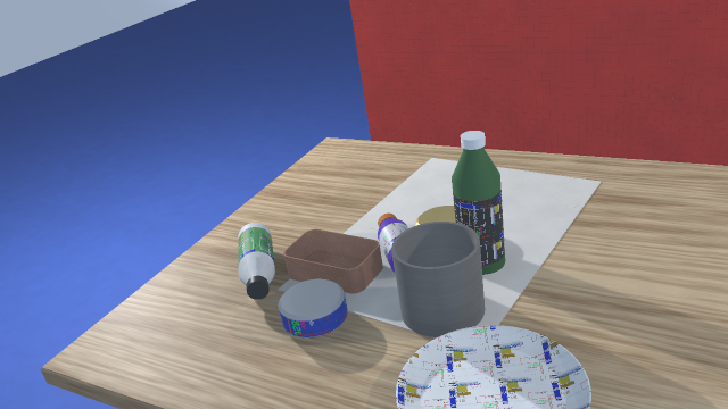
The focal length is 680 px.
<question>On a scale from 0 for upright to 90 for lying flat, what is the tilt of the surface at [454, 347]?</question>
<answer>about 65 deg</answer>
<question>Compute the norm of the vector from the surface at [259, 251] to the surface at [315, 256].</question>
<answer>about 93 mm</answer>
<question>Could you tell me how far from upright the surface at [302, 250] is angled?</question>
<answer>about 1 deg</answer>
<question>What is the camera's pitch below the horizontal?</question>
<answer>about 28 deg</answer>
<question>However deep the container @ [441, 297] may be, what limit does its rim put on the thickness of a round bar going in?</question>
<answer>about 97 mm</answer>
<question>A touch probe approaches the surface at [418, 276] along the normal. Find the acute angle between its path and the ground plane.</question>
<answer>about 0 deg</answer>
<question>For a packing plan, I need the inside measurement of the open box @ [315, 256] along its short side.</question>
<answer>about 74 mm</answer>
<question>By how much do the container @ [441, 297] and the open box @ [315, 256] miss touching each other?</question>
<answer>about 66 mm</answer>
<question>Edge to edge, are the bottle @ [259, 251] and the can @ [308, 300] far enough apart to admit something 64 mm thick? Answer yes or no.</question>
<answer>no</answer>
